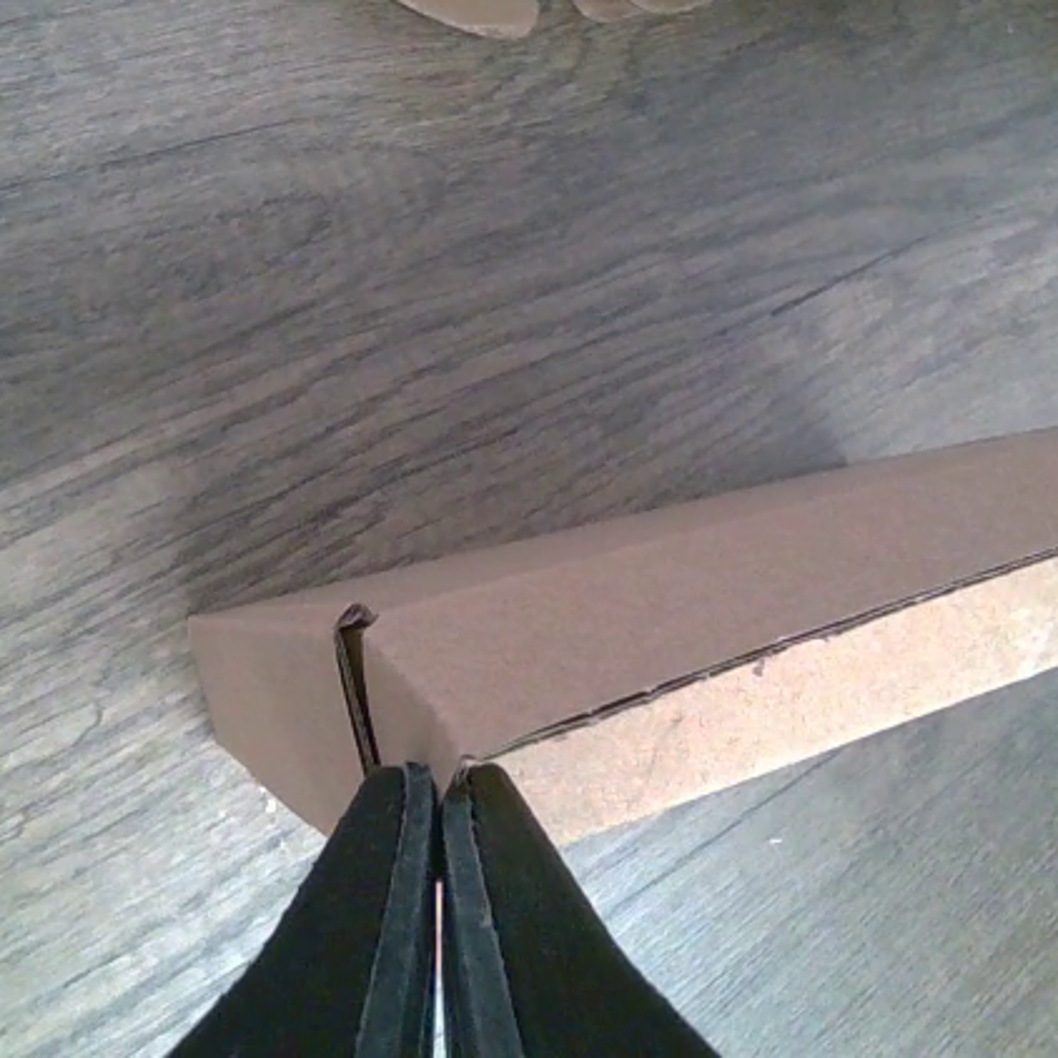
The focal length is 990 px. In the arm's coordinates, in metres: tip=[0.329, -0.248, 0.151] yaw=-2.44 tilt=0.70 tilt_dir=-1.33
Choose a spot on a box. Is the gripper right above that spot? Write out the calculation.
Box: at (640, 663)
Where the gripper would land: (310, 763)
Gap right in the picture ≈ 0.026 m
Gap up in the picture ≈ 0.016 m
Picture right, in the arm's axes = (cos(yaw), sin(yaw)) = (cos(-2.44), sin(-2.44)) = (-0.764, -0.645)
Picture up, in the arm's axes = (-sin(yaw), cos(yaw)) = (0.645, -0.764)
Move = gap right × picture right + gap up × picture up = 0.026 × (-0.764, -0.645) + 0.016 × (0.645, -0.764) = (-0.010, -0.029) m
New position = tip + move = (0.329, -0.248) + (-0.010, -0.029) = (0.319, -0.277) m
Distance to move = √((-0.010)² + (-0.029)²) = 0.031 m
Lined up (within 0.02 m)? 0.031 ≥ 0.02, so no
